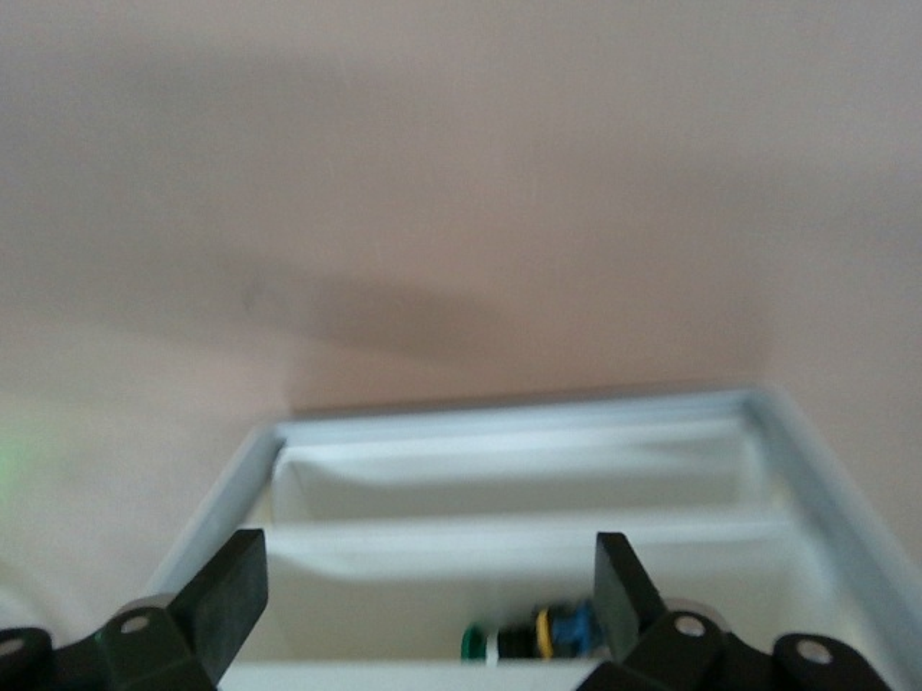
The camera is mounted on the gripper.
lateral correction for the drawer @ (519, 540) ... right
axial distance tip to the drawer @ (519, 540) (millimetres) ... 77
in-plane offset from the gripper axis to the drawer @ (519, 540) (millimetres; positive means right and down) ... 34, 27
